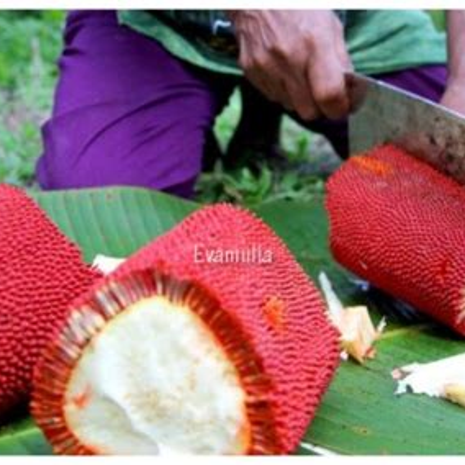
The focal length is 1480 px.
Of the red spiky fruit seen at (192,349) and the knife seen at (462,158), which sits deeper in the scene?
the knife
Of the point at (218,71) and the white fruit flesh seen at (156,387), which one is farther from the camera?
the point at (218,71)
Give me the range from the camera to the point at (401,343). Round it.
approximately 1.2 meters
